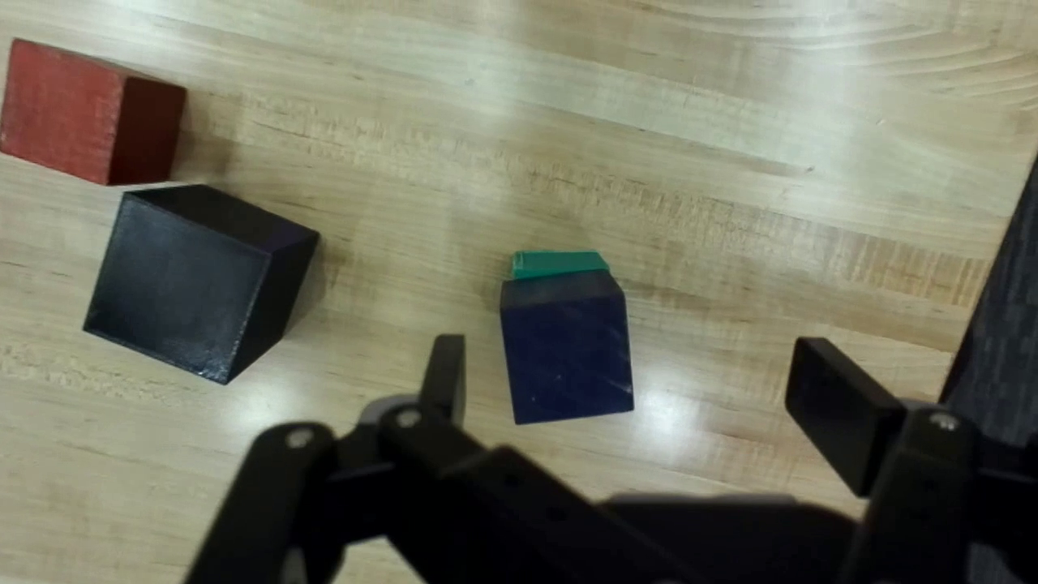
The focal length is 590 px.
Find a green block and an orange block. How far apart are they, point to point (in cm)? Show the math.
Green block: at (559, 262), depth ≈ 29.9 cm
Orange block: at (64, 113), depth ≈ 25.8 cm
Difference across the image ≈ 22.6 cm
Depth difference = 29.9 - 25.8 = 4.1 cm
Distance = sqrt(difference across the image^2 + depth difference^2) = sqrt(22.6^2 + 4.1^2) = 23.0 cm
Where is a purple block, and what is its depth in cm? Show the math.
Position in the image: (568, 357)
Edge pixels: (505, 353), (628, 339)
Size in pixels = sqrt((628 - 505)^2 + (353 - 339)^2) = 124 px
Physical size ≈ 4.8 cm
Distance = focal length * physical size / size in pixels = 590 * 4.8 / 124 = 22.8 cm
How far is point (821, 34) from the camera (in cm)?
29.8
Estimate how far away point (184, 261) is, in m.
0.254
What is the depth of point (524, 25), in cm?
29.7
